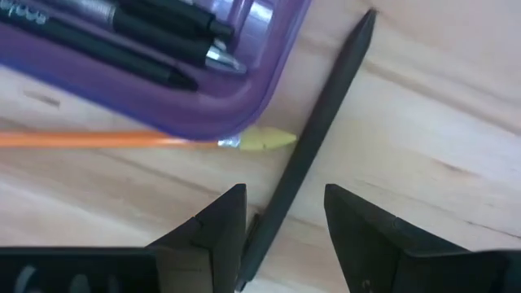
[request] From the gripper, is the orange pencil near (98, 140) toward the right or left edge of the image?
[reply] left
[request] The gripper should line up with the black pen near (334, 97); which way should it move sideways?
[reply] right
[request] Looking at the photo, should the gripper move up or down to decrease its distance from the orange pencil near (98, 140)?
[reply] up
